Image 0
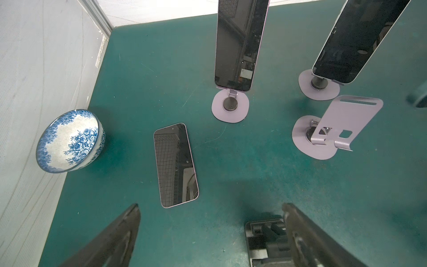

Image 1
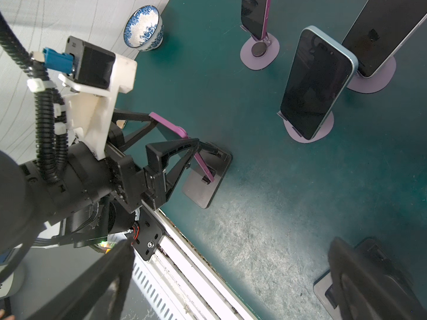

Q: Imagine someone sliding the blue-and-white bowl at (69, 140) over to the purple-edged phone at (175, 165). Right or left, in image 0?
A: Right.
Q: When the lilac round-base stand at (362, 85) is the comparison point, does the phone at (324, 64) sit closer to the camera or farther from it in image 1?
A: Closer.
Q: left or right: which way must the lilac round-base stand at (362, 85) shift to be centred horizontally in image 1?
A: Left.
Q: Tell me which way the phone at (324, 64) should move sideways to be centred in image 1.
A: Left.
